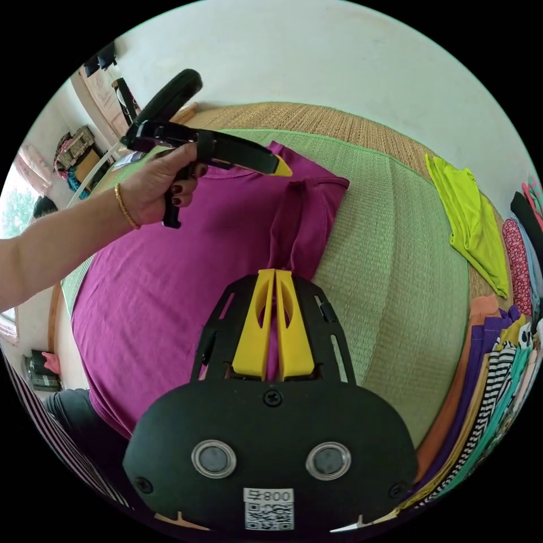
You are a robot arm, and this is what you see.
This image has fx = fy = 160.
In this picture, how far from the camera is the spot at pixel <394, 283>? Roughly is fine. ~9 in.
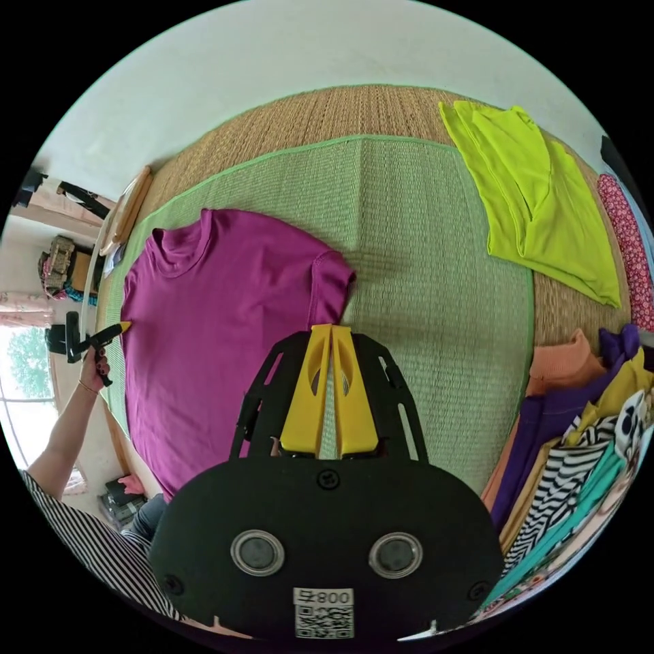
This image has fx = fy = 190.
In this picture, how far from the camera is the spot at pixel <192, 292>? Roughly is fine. ~13 in.
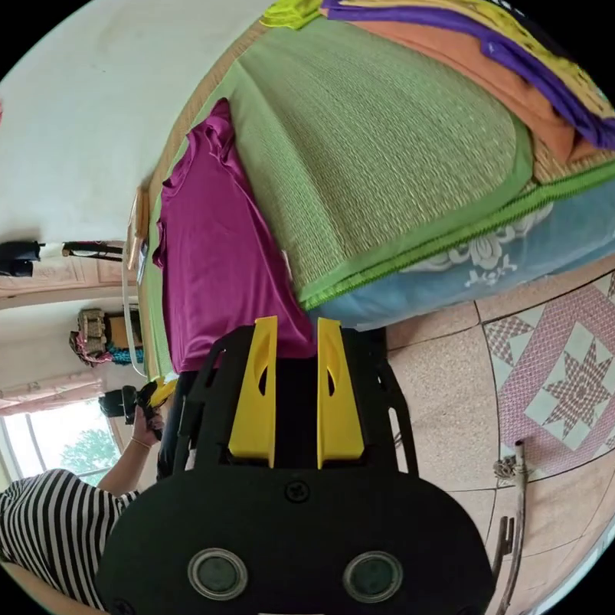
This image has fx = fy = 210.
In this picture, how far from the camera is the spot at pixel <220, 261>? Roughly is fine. ~16 in.
